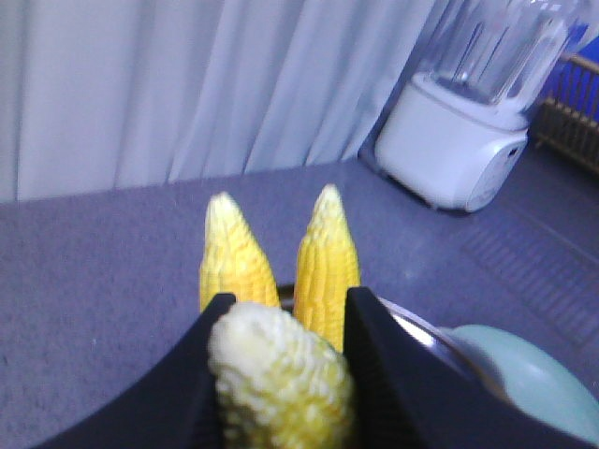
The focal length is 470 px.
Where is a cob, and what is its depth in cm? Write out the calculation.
Position in the image: (328, 256)
Opposite edges: (297, 264), (359, 270)
Apparent size = √((359 − 297)² + (270 − 264)²) = 62 px
True size ≈ 3.9 cm
Distance = focal length × true size ÷ apparent size = 470 × 3.9 ÷ 62 = 29.6 cm
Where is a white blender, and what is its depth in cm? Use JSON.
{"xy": [452, 139], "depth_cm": 74.8}
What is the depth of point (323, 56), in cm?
68.8
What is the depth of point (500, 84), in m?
0.781
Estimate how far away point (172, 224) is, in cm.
55.6
